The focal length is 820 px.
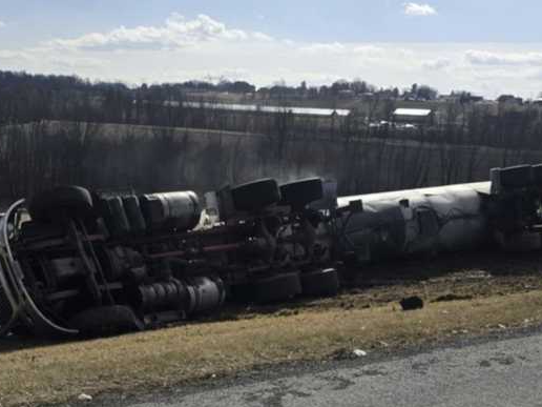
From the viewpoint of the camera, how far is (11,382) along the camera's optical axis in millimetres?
6631

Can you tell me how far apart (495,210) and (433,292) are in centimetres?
504

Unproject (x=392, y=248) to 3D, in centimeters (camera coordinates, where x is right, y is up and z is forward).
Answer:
(247, -92, 1672)

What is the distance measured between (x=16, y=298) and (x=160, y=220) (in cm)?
275

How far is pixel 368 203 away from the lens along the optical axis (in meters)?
16.7

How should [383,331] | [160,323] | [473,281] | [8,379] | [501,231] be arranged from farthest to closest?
[501,231], [473,281], [160,323], [383,331], [8,379]

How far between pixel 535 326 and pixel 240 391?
3.92 meters

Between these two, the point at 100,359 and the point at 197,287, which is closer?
the point at 100,359

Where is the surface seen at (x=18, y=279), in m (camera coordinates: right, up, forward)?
(-3.40, -1.02, 10.90)

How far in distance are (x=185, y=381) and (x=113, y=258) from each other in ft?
18.9

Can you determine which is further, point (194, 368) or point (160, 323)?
point (160, 323)

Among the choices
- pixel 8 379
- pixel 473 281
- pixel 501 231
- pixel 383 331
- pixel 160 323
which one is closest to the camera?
pixel 8 379

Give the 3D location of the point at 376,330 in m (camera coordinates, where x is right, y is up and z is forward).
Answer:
(1.12, -1.34, 8.68)

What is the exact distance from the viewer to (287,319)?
38.1ft

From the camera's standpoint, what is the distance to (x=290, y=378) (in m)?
6.78

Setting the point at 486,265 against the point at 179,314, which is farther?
the point at 486,265

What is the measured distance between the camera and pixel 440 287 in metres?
14.8

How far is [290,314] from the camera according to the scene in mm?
12631

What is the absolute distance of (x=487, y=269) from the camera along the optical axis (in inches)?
658

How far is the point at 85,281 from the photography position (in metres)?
11.9

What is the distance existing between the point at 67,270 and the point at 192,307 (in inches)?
83.8

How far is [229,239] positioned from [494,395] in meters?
8.30

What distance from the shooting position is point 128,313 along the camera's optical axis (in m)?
11.6
